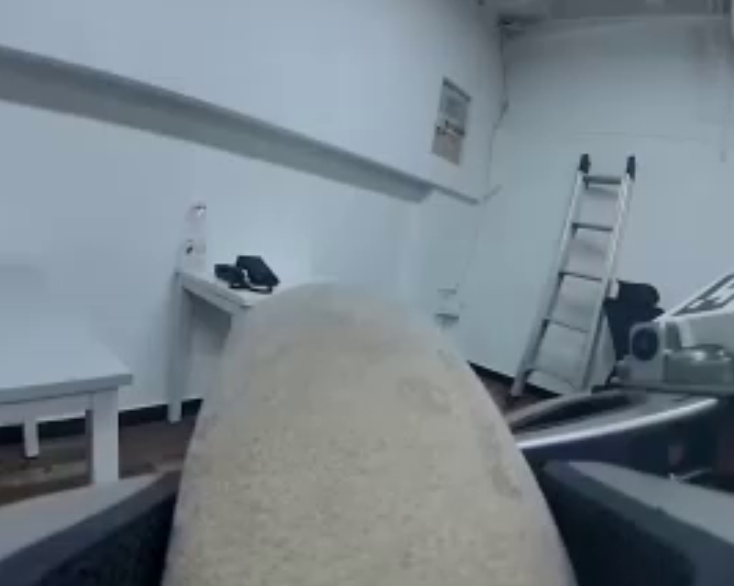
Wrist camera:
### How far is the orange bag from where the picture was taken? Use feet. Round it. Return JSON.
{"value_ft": null}

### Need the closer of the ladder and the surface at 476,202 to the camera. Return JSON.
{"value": "ladder"}

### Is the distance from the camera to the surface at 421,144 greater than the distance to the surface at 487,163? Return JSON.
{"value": false}

